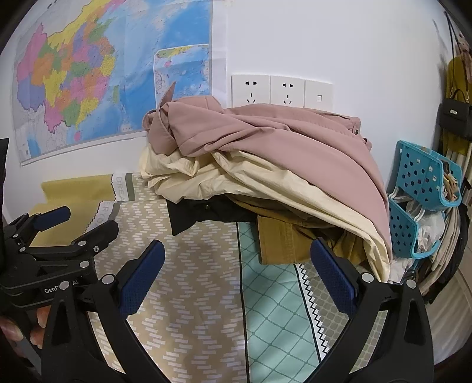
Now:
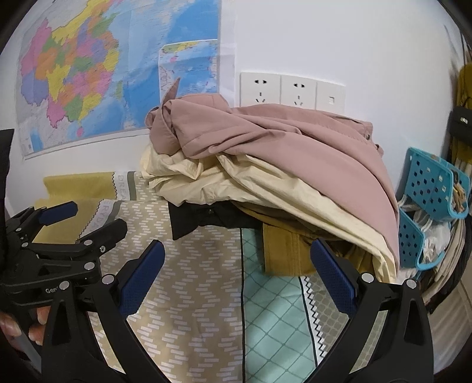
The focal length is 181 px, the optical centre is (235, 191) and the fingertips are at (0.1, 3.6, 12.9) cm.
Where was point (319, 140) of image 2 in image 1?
[307, 136]
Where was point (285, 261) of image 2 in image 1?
[280, 249]
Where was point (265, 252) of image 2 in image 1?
[261, 242]
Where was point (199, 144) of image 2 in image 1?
[195, 142]
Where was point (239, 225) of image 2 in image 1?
[235, 218]
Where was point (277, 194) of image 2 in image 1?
[269, 185]
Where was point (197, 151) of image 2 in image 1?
[193, 149]
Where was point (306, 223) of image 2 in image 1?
[297, 211]
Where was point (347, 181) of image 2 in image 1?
[334, 172]
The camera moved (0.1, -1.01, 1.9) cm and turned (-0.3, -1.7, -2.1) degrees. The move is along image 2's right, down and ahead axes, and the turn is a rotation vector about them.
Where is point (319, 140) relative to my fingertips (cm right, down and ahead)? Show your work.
Match in image 1: (307, 136)
Lens distortion: too large to triangulate
Depth ≈ 22.6 cm
Right of the camera ≈ 11.6 cm
Down from the camera ≈ -7.1 cm
Offset = (right, down, depth) - fingertips = (11.6, -7.1, 22.6) - (0.1, 3.6, 12.9) = (11.5, -10.7, 9.7) cm
Between the fingers? no
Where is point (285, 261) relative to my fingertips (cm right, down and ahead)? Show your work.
Match in image 1: (280, 249)
Lens distortion: too large to triangulate
Depth ≈ 23.6 cm
Right of the camera ≈ 7.1 cm
Down from the camera ≈ 9.9 cm
Offset = (right, down, depth) - fingertips = (7.1, 9.9, 23.6) - (0.1, 3.6, 12.9) = (7.0, 6.3, 10.7) cm
Between the fingers? no
